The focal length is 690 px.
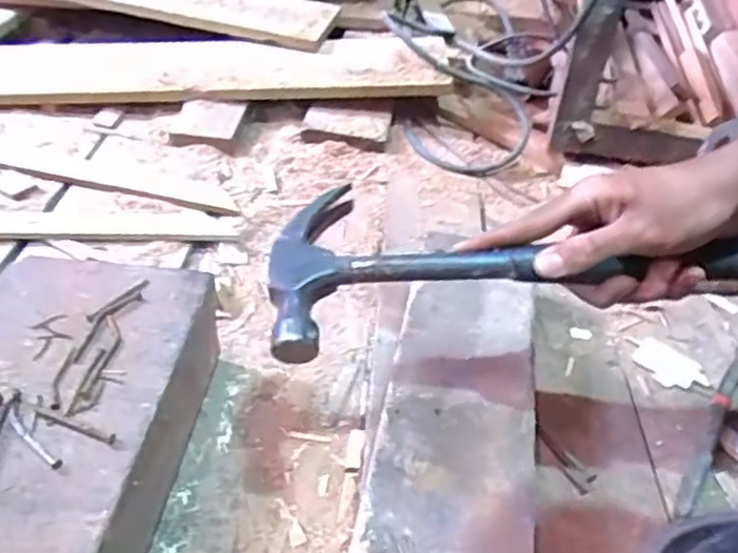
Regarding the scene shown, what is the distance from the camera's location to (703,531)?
0.439 metres

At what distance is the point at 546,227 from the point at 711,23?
0.857 metres

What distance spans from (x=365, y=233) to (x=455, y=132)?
26.9 centimetres

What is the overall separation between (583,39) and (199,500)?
60.4 centimetres

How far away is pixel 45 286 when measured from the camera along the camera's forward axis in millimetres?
473

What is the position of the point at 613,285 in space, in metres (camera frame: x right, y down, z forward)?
(0.147, 0.005, 0.415)

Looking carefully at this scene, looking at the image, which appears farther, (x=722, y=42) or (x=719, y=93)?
(x=722, y=42)

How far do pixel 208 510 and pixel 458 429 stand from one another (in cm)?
17.0

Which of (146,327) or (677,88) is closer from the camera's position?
(146,327)

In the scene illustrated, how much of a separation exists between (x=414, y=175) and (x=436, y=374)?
0.365 m

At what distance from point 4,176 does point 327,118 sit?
0.367 m

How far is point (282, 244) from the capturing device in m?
0.432

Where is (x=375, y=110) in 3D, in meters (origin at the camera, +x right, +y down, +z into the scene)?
(0.008, -0.209, 0.871)

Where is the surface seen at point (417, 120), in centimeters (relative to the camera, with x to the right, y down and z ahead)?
(6.3, -20.2, 89.3)

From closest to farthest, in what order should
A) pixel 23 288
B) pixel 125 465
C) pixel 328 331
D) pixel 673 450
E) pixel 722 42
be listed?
pixel 125 465 < pixel 23 288 < pixel 673 450 < pixel 328 331 < pixel 722 42

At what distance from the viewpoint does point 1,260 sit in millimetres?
619

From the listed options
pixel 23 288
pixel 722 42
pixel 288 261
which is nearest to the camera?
pixel 288 261

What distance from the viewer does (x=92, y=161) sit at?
756 mm

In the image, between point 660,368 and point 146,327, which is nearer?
point 146,327

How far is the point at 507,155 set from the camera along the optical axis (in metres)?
0.851

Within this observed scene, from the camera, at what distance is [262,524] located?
442mm

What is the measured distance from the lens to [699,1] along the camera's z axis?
1.134 metres

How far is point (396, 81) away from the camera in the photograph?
87.0 cm
